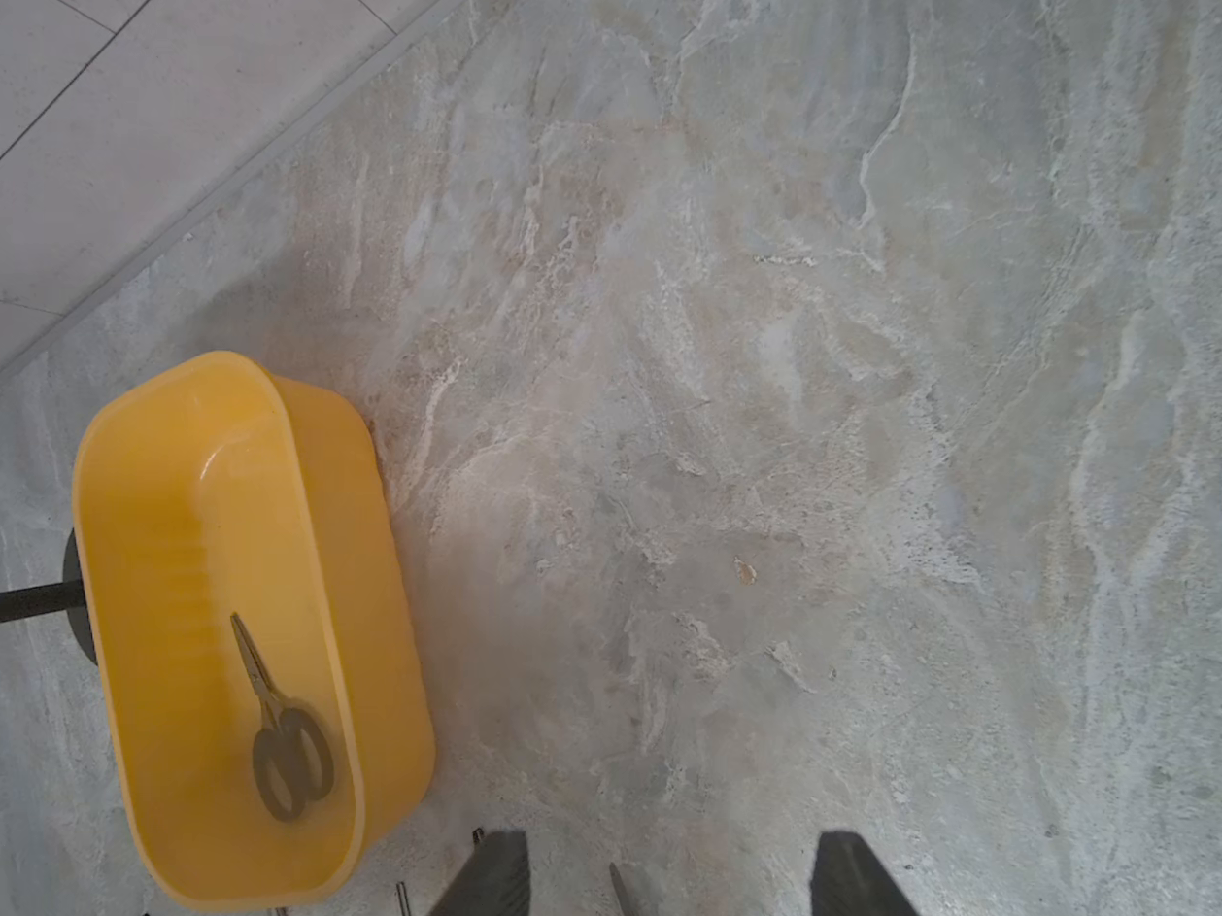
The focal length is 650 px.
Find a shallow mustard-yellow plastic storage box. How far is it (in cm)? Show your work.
Pixel: (226, 470)
Edge pixels: (98, 657), (405, 600)
Size in the image = sqrt((405 - 98)^2 + (657 - 600)^2) = 312 px
Real size ≈ 17.6 cm
Depth = focal length * real size / size in the image = 650 * 17.6 / 312 = 36.7 cm
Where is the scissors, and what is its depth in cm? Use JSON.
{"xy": [291, 758], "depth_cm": 38.5}
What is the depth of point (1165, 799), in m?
0.242
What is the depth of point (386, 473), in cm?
36.7
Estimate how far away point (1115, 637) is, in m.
0.246
